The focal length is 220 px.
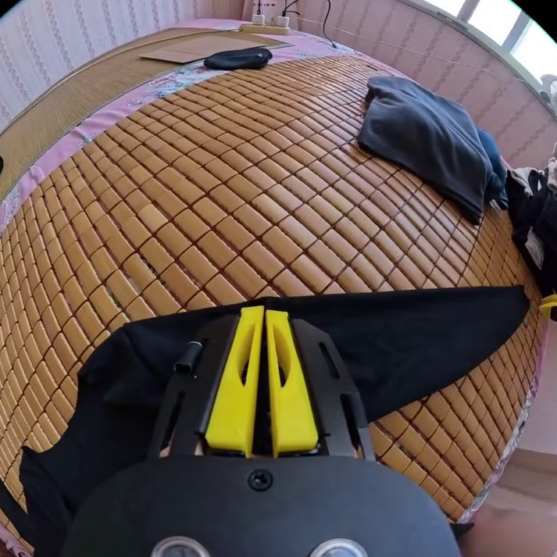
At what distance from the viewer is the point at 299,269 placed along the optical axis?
0.819ft

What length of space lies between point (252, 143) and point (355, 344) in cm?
32.3

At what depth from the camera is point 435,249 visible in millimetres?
290

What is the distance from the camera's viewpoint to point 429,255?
28.4 centimetres

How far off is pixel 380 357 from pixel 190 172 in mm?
347

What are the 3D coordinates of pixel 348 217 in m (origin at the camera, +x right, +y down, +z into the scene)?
(0.093, -0.083, 0.284)

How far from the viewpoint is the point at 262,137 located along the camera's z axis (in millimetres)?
322

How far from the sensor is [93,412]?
0.523 ft

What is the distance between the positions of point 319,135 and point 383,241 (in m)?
0.218

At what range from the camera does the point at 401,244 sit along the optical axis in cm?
28.2

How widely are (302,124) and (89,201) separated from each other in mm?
378

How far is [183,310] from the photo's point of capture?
0.220m

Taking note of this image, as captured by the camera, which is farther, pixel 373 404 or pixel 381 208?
pixel 381 208

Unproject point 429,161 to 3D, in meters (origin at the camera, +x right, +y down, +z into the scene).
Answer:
(0.274, -0.222, 0.320)

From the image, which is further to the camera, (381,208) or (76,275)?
(381,208)

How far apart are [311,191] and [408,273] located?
0.172m

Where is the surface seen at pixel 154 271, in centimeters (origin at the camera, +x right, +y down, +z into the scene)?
(-14.3, -1.1, 23.0)

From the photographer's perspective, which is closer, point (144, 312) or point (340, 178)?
point (144, 312)

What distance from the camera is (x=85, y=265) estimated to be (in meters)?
0.221

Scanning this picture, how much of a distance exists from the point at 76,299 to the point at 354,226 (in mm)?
375

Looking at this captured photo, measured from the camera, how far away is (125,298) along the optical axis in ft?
0.706
